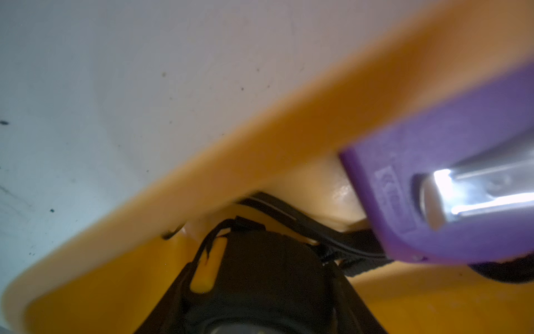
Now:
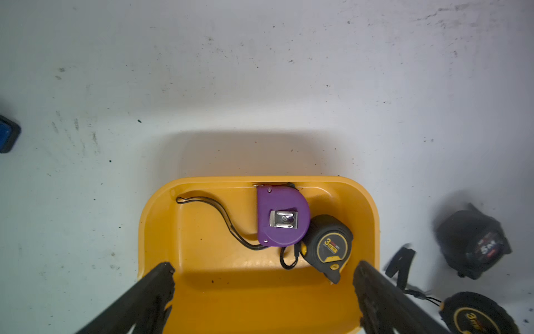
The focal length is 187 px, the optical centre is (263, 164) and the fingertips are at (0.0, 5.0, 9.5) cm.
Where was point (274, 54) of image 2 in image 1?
out of view
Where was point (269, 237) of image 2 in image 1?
[430, 250]
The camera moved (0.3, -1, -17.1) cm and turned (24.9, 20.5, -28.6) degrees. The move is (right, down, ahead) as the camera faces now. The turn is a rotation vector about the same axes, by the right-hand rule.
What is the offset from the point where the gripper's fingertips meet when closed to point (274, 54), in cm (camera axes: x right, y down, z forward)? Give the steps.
Same point in image 1: out of view, so can't triangulate
Estimated depth: about 25.2 cm
Right of the camera: about 1.5 cm
Down from the camera: about -13.9 cm
Offset = (right, down, depth) - fingertips = (1.5, -13.9, 25.2) - (0.0, 5.0, 9.5) = (1.5, -18.9, 15.7) cm
Between the fingers? no
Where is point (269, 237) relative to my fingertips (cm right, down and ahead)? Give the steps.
Same point in image 1: (430, 250)
Lens distortion: small
Corrected for the turn = (430, 250) rotated by (-24.9, -20.5, 28.6) degrees = (292, 423)
Disparity in y = 423 - 237 = 186 px
Pixels from centre = 423 - 164 = 259 px
Depth = (focal length * move down - pixels from centre * move ahead) / disparity = (187 * (-1) - 259 * (-17.1)) / 186 = (-187 - (-4428.9)) / 186 = 4241.9 / 186 = 22.8 cm
Right of the camera: about 0.7 cm
Down from the camera: about 8.2 cm
Offset = (right, down, depth) - fingertips = (0.7, 8.2, 22.8) - (0.0, 5.0, 9.5) = (0.7, 3.2, 13.3) cm
Between the fingers? no
